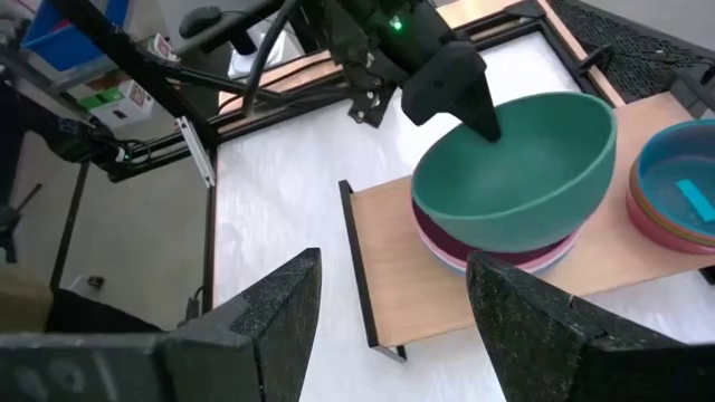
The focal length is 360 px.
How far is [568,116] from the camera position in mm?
303

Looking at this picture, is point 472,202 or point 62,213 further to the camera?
point 62,213

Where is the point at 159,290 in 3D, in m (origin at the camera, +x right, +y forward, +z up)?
(-1.069, 1.878, -0.449)

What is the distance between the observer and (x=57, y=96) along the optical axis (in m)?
2.42

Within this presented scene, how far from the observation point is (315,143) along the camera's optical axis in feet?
2.55

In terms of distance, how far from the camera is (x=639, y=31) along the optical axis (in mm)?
1011

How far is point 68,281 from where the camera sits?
81.87 inches

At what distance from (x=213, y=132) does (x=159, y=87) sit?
0.17 m

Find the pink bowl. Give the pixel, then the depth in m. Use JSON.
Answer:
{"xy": [447, 248], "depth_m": 0.344}

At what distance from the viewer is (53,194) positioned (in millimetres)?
2535

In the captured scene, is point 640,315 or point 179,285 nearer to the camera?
point 640,315

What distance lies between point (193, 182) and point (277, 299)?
7.698 ft

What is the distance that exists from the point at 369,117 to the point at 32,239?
3.03 m

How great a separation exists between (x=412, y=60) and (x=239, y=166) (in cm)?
60.5

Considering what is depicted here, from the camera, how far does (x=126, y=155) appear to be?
0.90 meters

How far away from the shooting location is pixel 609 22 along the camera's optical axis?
1056 mm

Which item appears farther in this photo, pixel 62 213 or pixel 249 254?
pixel 62 213

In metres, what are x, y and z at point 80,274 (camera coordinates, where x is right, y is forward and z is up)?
(-1.665, 2.104, -0.406)
